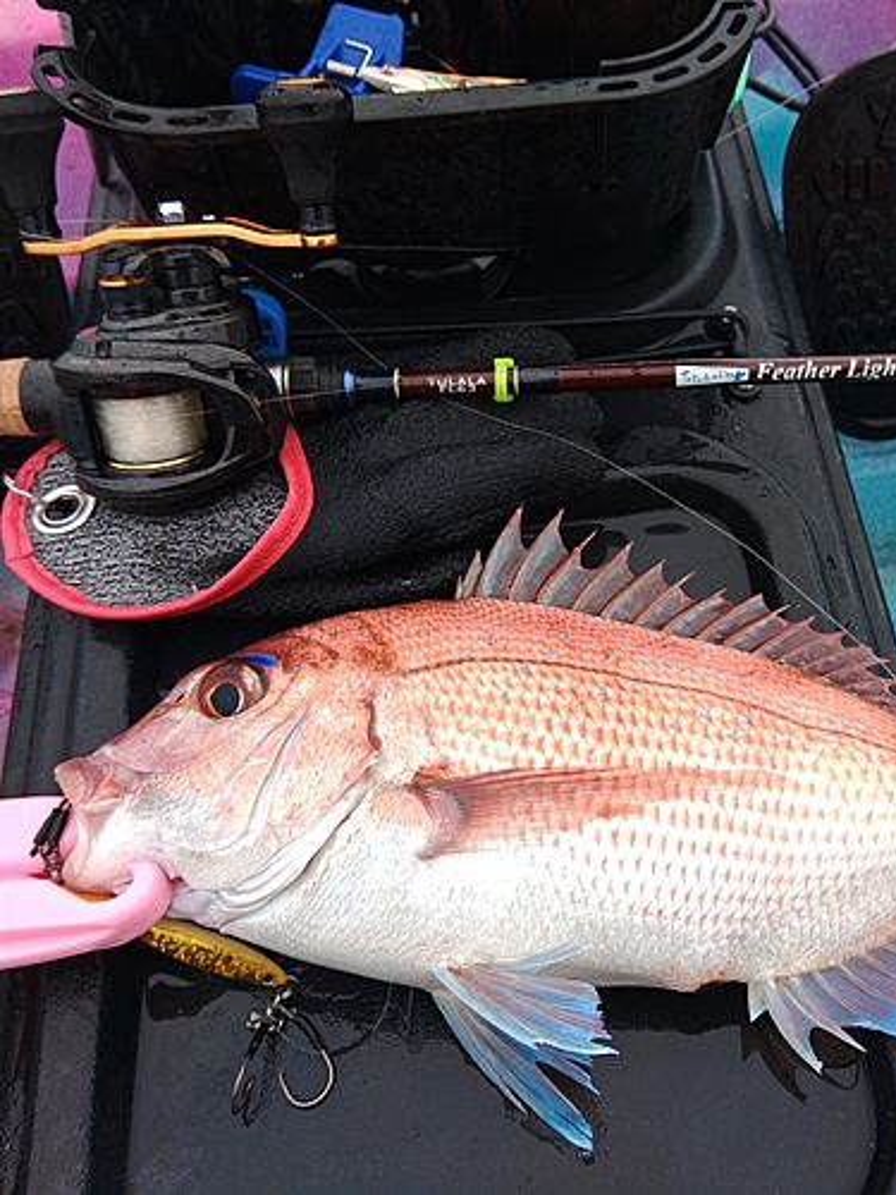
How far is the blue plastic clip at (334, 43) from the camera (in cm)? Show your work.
Endpoints: (233, 72), (402, 58)
Physical span ~ 8.4 cm
Apparent span = sqrt((402 - 233)**2 + (72 - 58)**2) = 170 px
Focal length ~ 1240 px
Distance = focal length * physical span / apparent span = 1240 * 8.4 / 170 = 61.3 cm
